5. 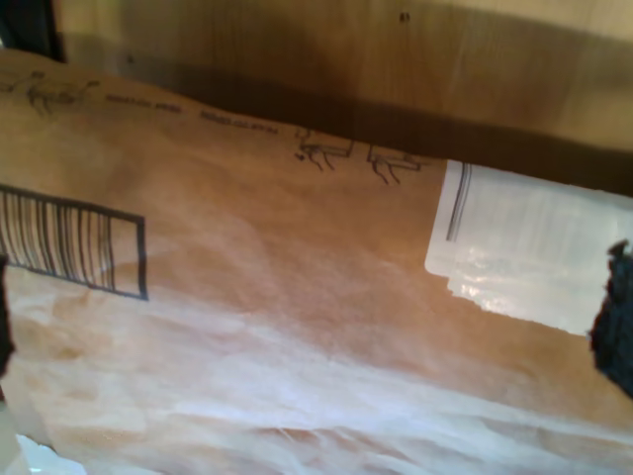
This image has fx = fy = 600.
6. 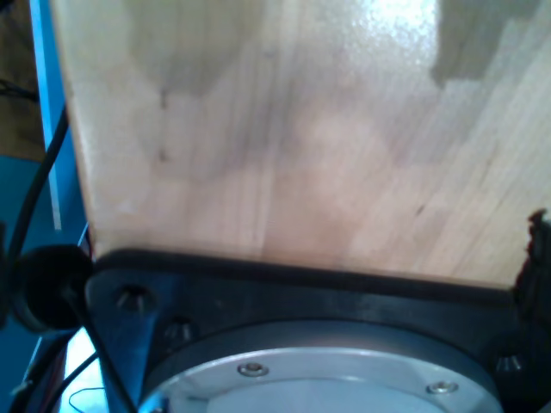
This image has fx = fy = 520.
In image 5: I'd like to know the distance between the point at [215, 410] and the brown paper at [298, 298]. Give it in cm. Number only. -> 9.6
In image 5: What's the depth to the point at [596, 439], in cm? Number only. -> 25.4
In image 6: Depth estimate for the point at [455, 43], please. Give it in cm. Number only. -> 9.7
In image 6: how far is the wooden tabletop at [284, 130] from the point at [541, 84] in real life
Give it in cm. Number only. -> 5.1
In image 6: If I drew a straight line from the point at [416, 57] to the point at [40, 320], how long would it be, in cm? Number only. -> 12.1
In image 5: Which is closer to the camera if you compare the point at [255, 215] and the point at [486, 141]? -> point at [255, 215]
